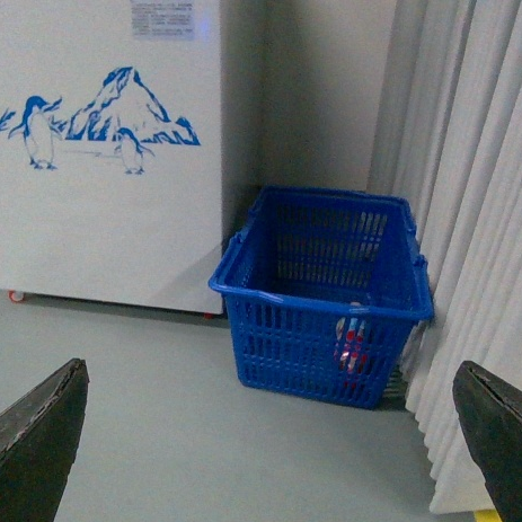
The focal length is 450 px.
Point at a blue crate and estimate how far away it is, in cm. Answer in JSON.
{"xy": [316, 253], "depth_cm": 105.5}
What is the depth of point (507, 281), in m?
0.470
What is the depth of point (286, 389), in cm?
79.9
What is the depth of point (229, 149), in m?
0.809
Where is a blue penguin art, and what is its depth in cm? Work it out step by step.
Location: (35, 129)
Opposite edges: (32, 164), (38, 96)
Apparent size = √((38 - 32)² + (164 - 96)²) = 68 px
True size ≈ 12.3 cm
Distance = focal length × true size / apparent size = 450 × 12.3 / 68 = 81.4 cm
